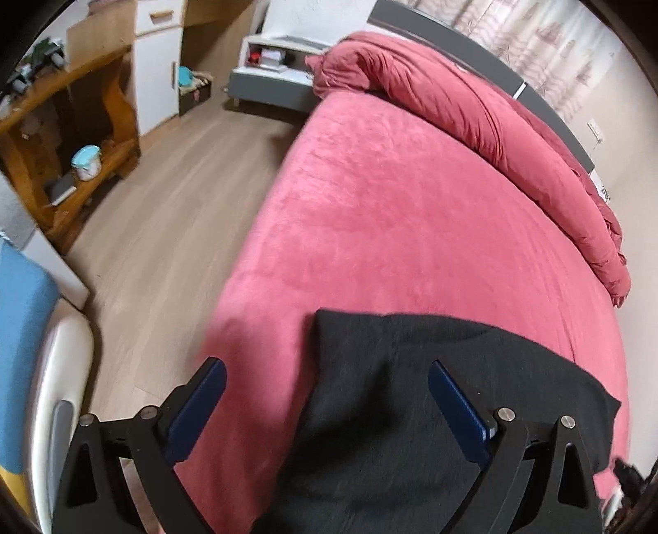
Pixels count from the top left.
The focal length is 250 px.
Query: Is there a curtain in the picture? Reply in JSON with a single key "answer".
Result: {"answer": "yes"}
Query: Is the rolled red duvet at (472, 115) more distant from the camera than 12 inches? True or false?
Result: True.
Query: How far from the surface at (139, 300) is the pink bed at (391, 229)?
Result: 26.7 inches.
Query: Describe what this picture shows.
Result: A bedroom seen from above, with a dark cloth on a pink-covered bed, wooden furniture on the left, and gripper jaws in the foreground.
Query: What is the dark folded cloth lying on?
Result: The pink bed
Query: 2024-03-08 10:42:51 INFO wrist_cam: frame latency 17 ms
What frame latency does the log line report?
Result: The log line reports a frame latency of 17 ms.
Query: Work out how far the point at (411, 431) is from the camera's viewpoint.
Result: 5.4 inches.
Query: Okay, how far behind the pink bed at (391, 229) does the surface at (109, 267) sit?
Result: 12.3 inches.
